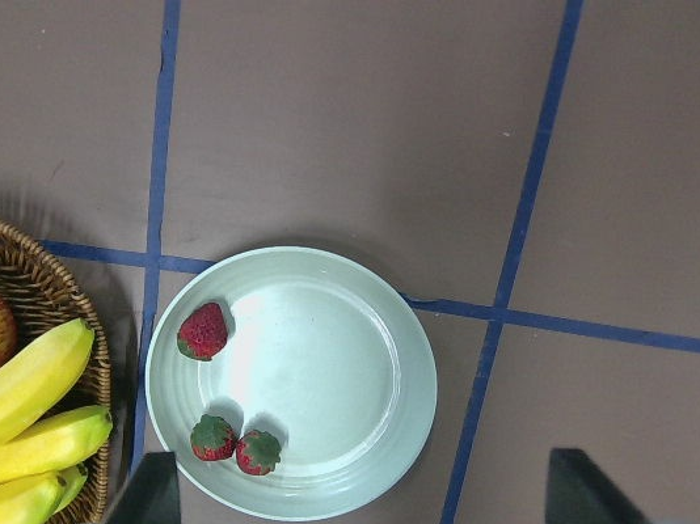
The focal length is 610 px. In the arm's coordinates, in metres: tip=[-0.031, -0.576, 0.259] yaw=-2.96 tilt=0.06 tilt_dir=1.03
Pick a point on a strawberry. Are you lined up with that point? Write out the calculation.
Strawberry: at (258, 448)
Spot straight below the gripper: (358, 279)
Offset right in the picture ≈ -0.068 m
Offset up in the picture ≈ -0.117 m
Picture right, in the arm's axes = (cos(yaw), sin(yaw)) = (cos(-2.96), sin(-2.96)) = (-0.984, -0.181)
Picture up, in the arm's axes = (-sin(yaw), cos(yaw)) = (0.181, -0.984)
Move = offset right · picture right + offset up · picture up = -0.068 · (-0.984, -0.181) + (-0.117) · (0.181, -0.984) = (0.046, 0.127) m
New position = tip + move = (-0.031, -0.576) + (0.046, 0.127) = (0.015, -0.449) m
Length of the move = √(0.046² + 0.127²) = 0.135 m
Lined up (within 0.02 m)? 0.135 ≥ 0.02, so no
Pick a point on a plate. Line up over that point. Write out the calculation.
Plate: at (325, 366)
Spot straight below the gripper: (358, 279)
Offset right in the picture ≈ -0.023 m
Offset up in the picture ≈ -0.064 m
Picture right, in the arm's axes = (cos(yaw), sin(yaw)) = (cos(-2.96), sin(-2.96)) = (-0.984, -0.181)
Picture up, in the arm's axes = (-sin(yaw), cos(yaw)) = (0.181, -0.984)
Move = offset right · picture right + offset up · picture up = -0.023 · (-0.984, -0.181) + (-0.064) · (0.181, -0.984) = (0.011, 0.067) m
New position = tip + move = (-0.031, -0.576) + (0.011, 0.067) = (-0.020, -0.509) m
Length of the move = √(0.011² + 0.067²) = 0.068 m
Lined up before moving (within 0.02 m)? 0.068 ≥ 0.02, so no
